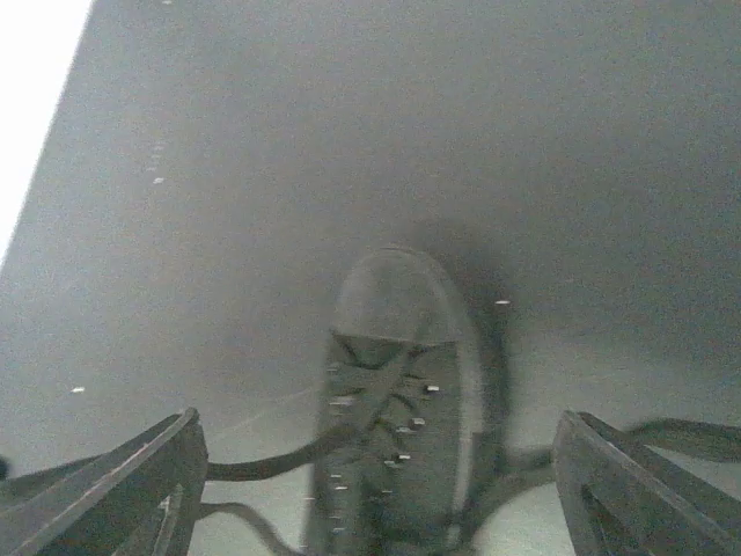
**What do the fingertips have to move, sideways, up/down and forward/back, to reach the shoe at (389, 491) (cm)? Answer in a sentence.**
I'd say 0.6 centimeters to the right, 9.5 centimeters down and 6.3 centimeters forward.

